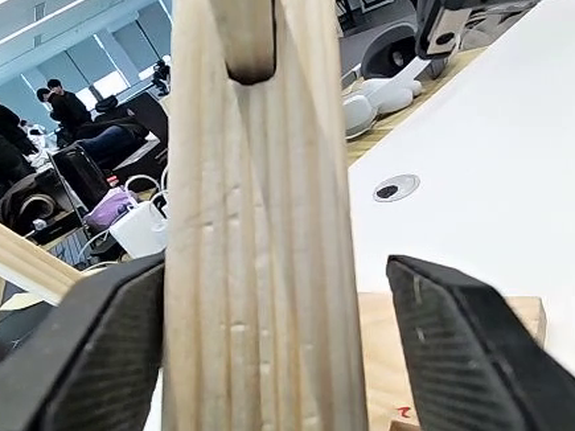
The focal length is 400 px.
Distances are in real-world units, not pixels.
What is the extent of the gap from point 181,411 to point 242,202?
0.04 m

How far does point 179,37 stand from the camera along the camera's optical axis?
3.71 inches

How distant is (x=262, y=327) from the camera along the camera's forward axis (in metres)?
0.08

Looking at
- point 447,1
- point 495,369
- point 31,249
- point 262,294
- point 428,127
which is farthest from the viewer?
point 428,127

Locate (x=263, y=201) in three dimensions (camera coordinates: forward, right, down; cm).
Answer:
(8.2, -0.5, -0.3)

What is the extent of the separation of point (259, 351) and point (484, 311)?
0.133ft

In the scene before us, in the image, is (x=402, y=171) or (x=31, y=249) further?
(x=402, y=171)

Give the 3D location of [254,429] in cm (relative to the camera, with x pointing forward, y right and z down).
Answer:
(7.1, -0.6, 4.0)

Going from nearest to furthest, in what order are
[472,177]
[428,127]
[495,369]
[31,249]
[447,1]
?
[495,369], [447,1], [31,249], [472,177], [428,127]

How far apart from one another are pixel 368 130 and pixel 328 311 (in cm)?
68.6

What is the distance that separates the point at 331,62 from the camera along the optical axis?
0.09 m

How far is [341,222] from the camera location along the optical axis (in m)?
0.08

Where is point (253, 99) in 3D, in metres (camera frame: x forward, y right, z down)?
(0.088, -0.007, -0.024)

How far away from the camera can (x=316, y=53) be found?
0.09 metres

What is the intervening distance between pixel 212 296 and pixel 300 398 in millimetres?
26

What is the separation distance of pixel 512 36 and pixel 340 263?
88.2 cm

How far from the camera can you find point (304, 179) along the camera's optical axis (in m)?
0.08

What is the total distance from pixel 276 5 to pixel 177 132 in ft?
0.12

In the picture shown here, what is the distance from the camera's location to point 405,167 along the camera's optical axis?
1.857 ft

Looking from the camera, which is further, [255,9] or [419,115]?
[419,115]

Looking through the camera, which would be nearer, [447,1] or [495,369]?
[495,369]

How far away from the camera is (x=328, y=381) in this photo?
7.3 centimetres

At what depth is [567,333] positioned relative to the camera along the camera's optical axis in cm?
26.4
